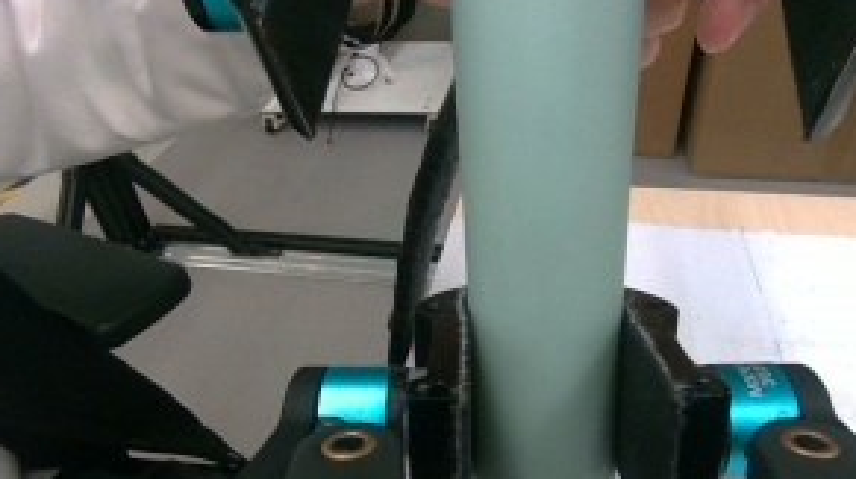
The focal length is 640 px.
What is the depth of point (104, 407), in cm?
47.7
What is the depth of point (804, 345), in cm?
43.0
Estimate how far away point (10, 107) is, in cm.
31.5
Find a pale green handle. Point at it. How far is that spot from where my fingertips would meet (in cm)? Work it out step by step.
Where the fingertips would meet: pixel (523, 357), depth ≈ 11.2 cm
Pale green handle: pixel (545, 19), depth ≈ 7.3 cm
Ahead = object depth − fingertip depth = 7.3 − 11.2 = -3.9 cm
Right of the fingertips ≈ 0.0 cm
Down from the fingertips ≈ -4.1 cm
Straight-line distance = √(ahead² + right² + down²) = √((-3.9)² + 0.0² + (-4.1)²) = 5.7 cm
